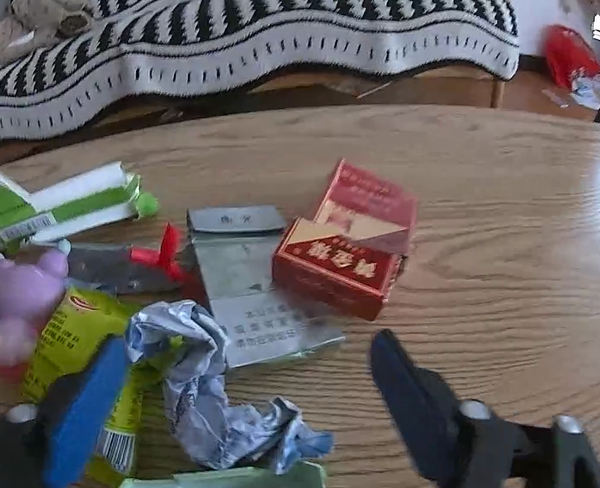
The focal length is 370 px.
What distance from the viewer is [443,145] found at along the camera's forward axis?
0.294m

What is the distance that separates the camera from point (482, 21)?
2.442 ft

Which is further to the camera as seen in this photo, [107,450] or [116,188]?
[116,188]

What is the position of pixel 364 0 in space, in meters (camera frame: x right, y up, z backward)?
(0.172, 0.569, -0.715)

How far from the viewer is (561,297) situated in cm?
18.3

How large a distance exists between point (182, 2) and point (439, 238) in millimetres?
976

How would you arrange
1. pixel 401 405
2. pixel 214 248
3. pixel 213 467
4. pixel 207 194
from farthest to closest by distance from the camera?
pixel 207 194, pixel 214 248, pixel 213 467, pixel 401 405

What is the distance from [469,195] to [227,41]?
67.9cm

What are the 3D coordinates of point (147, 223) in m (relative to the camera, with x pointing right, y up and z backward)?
(-0.109, 0.015, -0.247)

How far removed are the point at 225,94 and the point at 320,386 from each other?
0.773m

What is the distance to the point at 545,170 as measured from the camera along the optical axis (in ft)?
0.876

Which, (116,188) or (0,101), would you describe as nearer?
(116,188)

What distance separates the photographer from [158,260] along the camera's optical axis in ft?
0.606

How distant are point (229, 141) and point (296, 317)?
0.200 metres

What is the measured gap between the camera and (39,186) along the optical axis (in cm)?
30.1

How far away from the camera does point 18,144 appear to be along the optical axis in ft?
2.429

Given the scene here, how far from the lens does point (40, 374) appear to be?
0.121m

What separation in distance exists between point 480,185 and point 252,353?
8.27 inches

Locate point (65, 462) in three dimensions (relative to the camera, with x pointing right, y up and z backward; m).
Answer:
(-0.050, -0.050, -0.058)

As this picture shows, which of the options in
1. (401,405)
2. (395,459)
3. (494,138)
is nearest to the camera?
(401,405)

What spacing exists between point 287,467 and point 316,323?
2.82 inches

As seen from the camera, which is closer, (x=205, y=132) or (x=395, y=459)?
(x=395, y=459)

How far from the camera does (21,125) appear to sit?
0.704 m
